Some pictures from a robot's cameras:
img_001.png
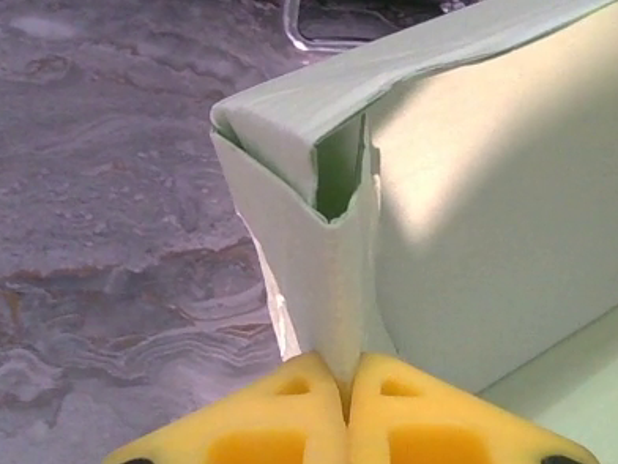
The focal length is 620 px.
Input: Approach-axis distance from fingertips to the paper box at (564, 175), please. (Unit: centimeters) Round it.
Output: 7
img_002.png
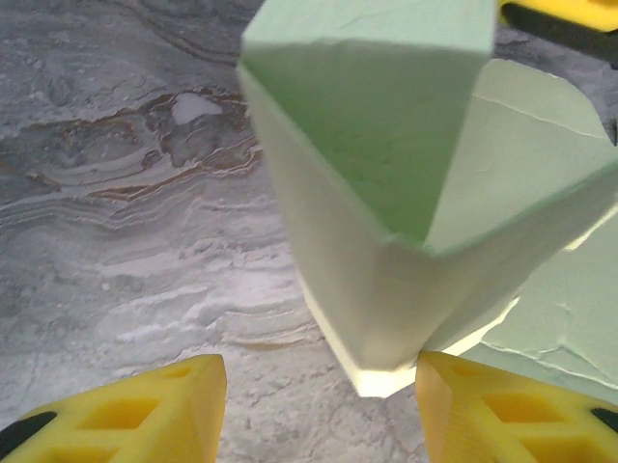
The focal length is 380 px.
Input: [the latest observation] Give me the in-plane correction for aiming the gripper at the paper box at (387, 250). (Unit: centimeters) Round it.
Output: 1 right and 5 up
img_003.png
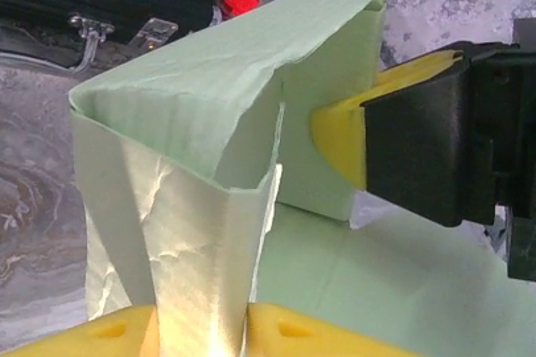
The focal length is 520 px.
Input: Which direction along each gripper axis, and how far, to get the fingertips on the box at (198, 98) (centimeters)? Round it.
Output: 0 left, 4 up and 1 forward
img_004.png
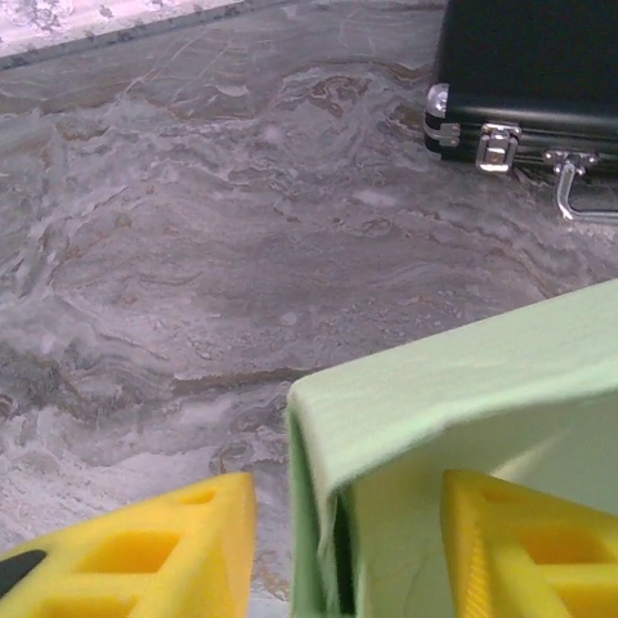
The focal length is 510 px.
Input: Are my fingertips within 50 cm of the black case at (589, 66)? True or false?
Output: True.
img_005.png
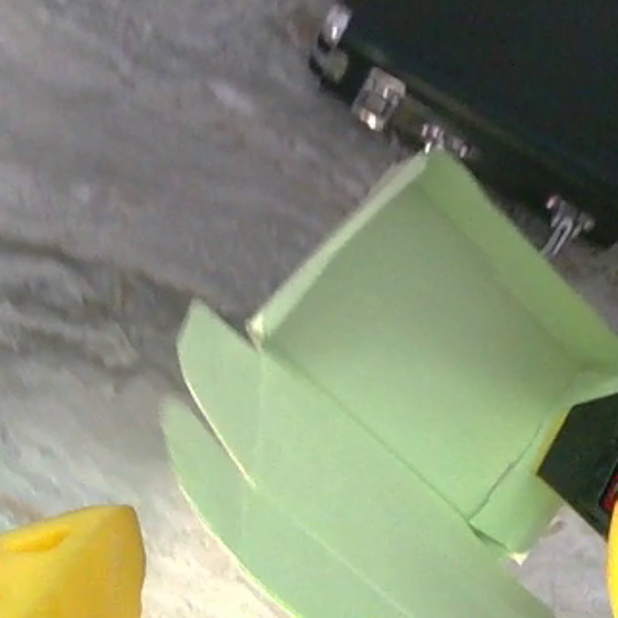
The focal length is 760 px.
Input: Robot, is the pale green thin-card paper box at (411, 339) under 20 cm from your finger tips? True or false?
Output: False.
